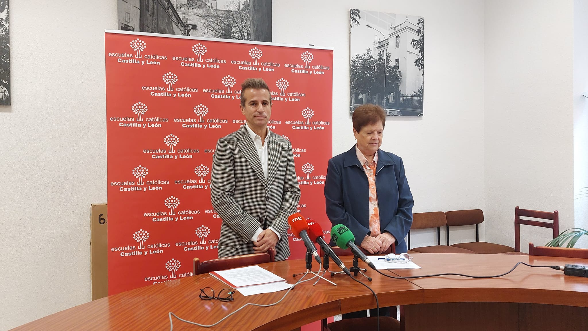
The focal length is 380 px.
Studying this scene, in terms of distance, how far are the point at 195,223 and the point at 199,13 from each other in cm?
182

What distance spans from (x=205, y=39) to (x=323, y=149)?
127 cm

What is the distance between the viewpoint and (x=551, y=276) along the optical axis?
1.59m

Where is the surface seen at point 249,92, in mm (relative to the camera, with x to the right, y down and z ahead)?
(-280, -458, 2383)

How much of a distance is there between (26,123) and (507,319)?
347cm

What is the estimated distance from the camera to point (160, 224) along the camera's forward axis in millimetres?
2787

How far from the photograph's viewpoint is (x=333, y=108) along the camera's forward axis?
391 cm

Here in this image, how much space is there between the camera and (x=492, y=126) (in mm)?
4449

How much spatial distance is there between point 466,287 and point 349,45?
301cm

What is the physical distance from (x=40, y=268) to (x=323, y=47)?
292 cm

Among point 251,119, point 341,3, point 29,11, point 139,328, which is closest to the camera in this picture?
point 139,328

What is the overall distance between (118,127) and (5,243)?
140 centimetres

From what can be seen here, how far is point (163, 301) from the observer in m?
1.35

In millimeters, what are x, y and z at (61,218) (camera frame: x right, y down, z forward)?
(-1900, 437, 3129)

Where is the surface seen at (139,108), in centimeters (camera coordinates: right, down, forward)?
(-110, -40, 273)

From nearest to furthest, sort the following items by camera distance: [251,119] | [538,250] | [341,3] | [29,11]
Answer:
[538,250], [251,119], [29,11], [341,3]

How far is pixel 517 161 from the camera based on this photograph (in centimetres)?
414

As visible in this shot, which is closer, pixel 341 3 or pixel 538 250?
pixel 538 250

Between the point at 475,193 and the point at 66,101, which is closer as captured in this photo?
the point at 66,101

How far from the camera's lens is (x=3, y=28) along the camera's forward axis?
2941mm

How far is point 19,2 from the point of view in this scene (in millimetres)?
2990

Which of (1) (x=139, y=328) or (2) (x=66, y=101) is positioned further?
(2) (x=66, y=101)

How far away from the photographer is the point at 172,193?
282cm
